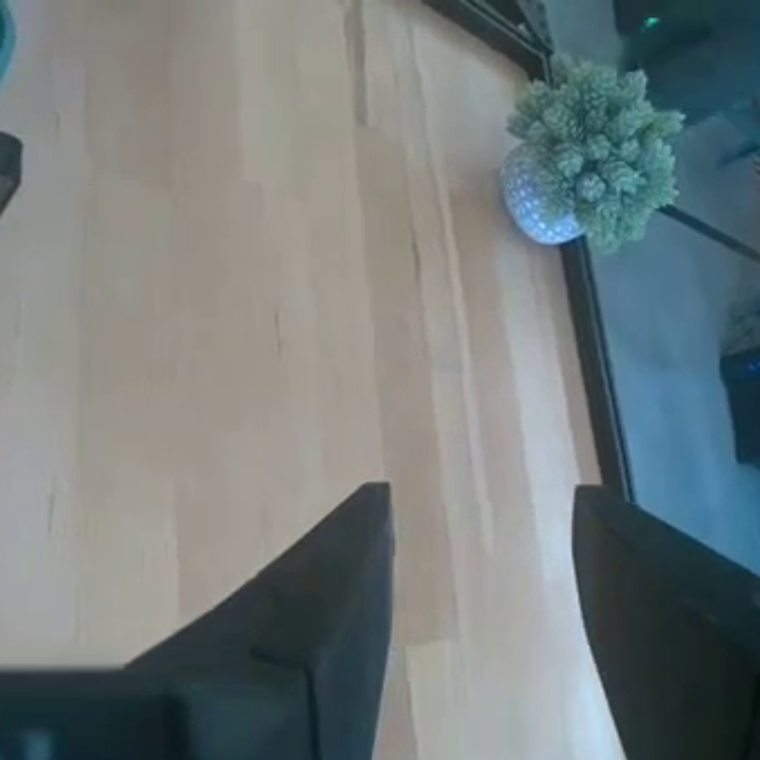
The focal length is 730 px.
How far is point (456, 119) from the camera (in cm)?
62.9
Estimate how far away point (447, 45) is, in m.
0.65
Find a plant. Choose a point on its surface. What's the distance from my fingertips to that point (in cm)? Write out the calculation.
Where the fingertips would meet: at (502, 524), depth: about 10.9 cm
Plant: at (590, 126), depth: about 55.5 cm
Forward = object depth - fingertip depth = 55.5 - 10.9 = 44.6 cm
Right of the fingertips: about 11.1 cm
Down from the fingertips: about -22.7 cm
Straight-line distance = sqrt(forward^2 + right^2 + down^2) = sqrt(44.6^2 + 11.1^2 + (-22.7)^2) = 51.3 cm
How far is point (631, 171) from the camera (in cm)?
56.5
